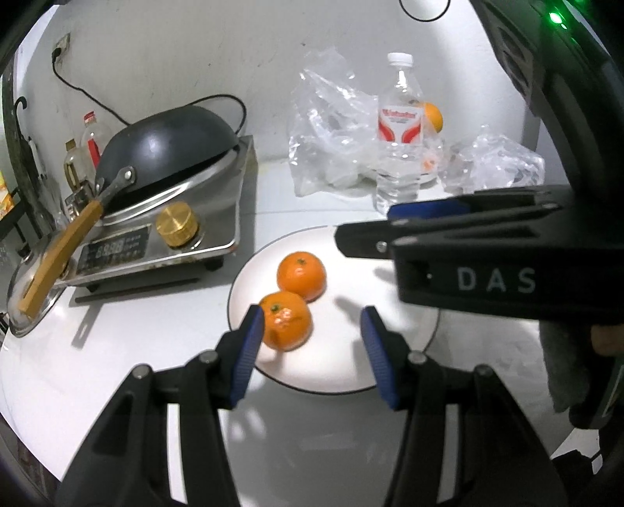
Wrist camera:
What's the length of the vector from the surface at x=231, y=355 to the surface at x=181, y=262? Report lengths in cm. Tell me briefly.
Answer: Measured point to point, the surface at x=231, y=355 and the surface at x=181, y=262 are 15.1 cm apart.
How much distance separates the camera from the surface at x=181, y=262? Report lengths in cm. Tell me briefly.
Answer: The camera sees the surface at x=181, y=262 at a depth of 19.7 cm.
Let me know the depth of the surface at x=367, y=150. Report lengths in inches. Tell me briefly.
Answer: The estimated depth of the surface at x=367, y=150 from the camera is 11.7 in.
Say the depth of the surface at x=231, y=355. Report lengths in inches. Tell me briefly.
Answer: The surface at x=231, y=355 lies at roughly 3.1 in from the camera.
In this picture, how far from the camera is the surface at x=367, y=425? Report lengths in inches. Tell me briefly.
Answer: From where the picture was taken, the surface at x=367, y=425 is about 5.1 in away.
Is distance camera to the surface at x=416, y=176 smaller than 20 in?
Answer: Yes.
